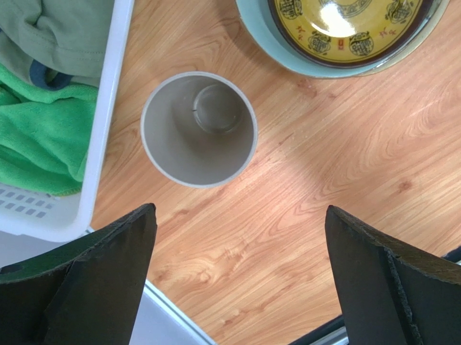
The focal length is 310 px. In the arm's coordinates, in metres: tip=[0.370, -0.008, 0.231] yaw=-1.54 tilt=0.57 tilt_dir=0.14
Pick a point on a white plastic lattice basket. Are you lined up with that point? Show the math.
White plastic lattice basket: pixel (107, 93)
Spot straight below the gripper: (256, 134)
Offset right in the image ≈ -0.115 m
Offset up in the image ≈ 0.051 m
Image right, in the arm's axes = (cos(yaw), sin(yaw)) = (cos(-1.54), sin(-1.54)) = (0.031, -1.000)
Image up, in the arm's axes = (-sin(yaw), cos(yaw)) = (1.000, 0.031)
Move = offset right × image right + offset up × image up = -0.115 × (0.031, -1.000) + 0.051 × (1.000, 0.031) = (0.047, 0.117) m
Goal = tip + move = (0.370, -0.008) + (0.047, 0.117) = (0.417, 0.109) m
Length of the move = √(0.047² + 0.117²) = 0.126 m
Lined up (within 0.02 m)? 0.126 ≥ 0.02, so no
